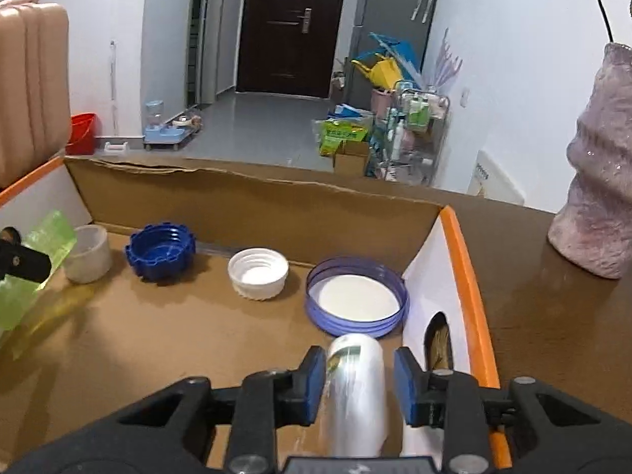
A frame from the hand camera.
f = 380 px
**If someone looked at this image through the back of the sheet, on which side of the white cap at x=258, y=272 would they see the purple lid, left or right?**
left

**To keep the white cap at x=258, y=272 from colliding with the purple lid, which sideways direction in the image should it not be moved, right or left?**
right

